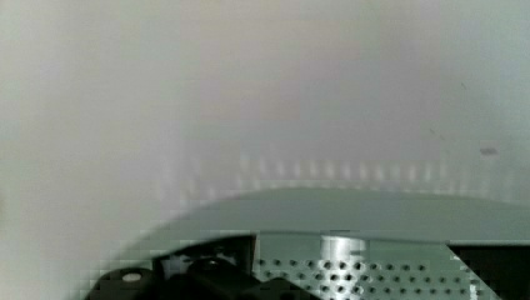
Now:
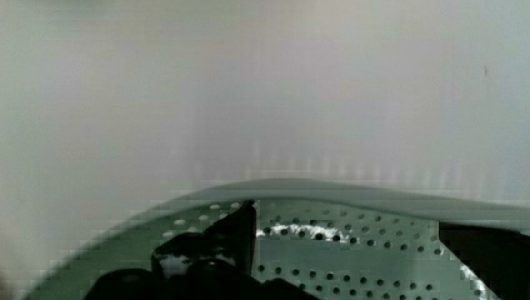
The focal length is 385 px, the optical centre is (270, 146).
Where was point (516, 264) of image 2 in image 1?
on the gripper
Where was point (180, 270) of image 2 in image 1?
on the gripper
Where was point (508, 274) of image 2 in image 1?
on the gripper
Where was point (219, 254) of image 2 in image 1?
on the gripper
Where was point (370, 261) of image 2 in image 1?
out of view
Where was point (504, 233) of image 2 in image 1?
on the gripper
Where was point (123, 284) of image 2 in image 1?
on the gripper
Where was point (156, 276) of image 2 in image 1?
on the gripper
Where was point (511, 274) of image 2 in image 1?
on the gripper
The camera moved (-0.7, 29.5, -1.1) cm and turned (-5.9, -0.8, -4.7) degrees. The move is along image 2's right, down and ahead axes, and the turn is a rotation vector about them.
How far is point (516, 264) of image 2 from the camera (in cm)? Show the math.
In image 1: it moves with the camera, so can't triangulate
Estimated depth ≈ 12.1 cm
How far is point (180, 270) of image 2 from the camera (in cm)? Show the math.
In image 1: it moves with the camera, so can't triangulate
Estimated depth ≈ 10.6 cm
